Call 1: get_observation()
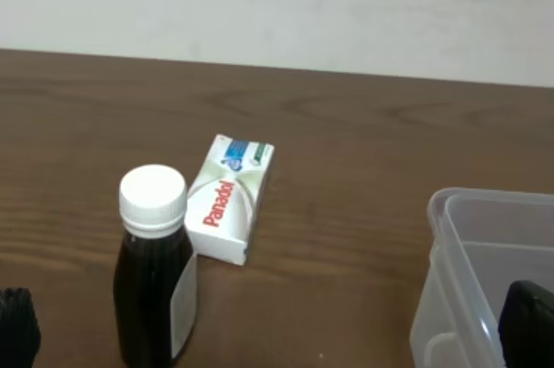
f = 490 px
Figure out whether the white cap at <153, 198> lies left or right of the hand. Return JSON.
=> {"result": "left"}
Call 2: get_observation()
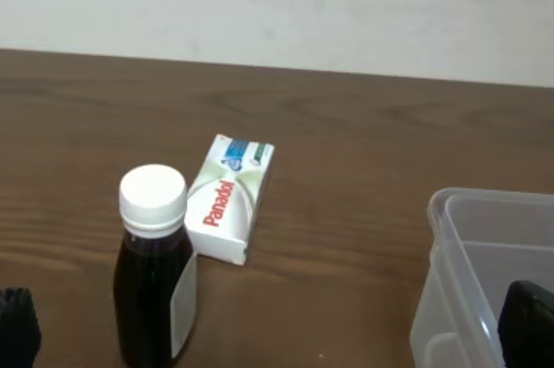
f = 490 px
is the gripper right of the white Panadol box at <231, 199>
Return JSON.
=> {"result": true}
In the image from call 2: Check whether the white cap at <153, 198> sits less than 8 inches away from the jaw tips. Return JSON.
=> {"result": true}
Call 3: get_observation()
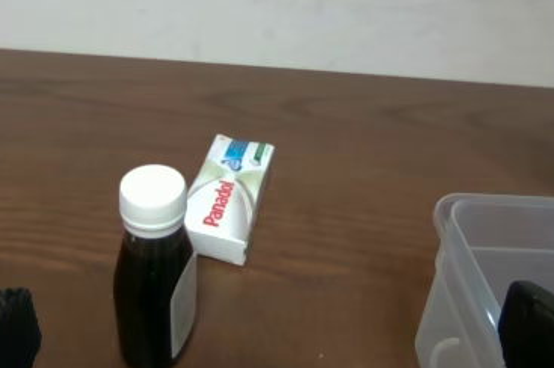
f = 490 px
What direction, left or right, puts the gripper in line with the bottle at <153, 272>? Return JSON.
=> {"result": "left"}
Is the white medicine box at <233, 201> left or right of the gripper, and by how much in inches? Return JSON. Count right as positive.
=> {"right_in": -0.7}
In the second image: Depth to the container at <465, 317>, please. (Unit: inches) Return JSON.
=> {"result_in": 7.3}
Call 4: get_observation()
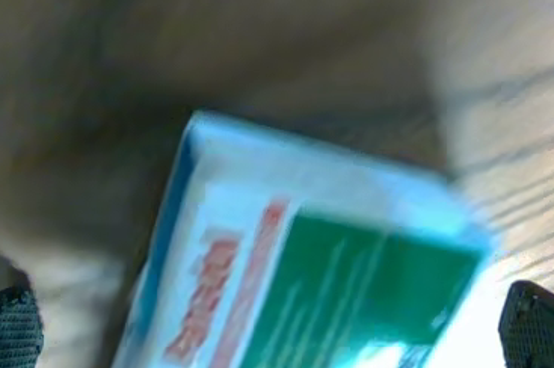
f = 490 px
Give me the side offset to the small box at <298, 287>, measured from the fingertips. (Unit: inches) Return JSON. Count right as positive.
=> {"right_in": 0.3}
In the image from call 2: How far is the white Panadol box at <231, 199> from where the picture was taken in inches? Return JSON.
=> {"result_in": 13.6}
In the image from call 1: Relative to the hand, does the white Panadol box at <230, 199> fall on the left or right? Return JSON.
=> {"result": "left"}
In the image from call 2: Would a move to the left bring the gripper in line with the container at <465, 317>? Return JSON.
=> {"result": false}
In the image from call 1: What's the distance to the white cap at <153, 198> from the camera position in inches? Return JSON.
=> {"result_in": 8.4}
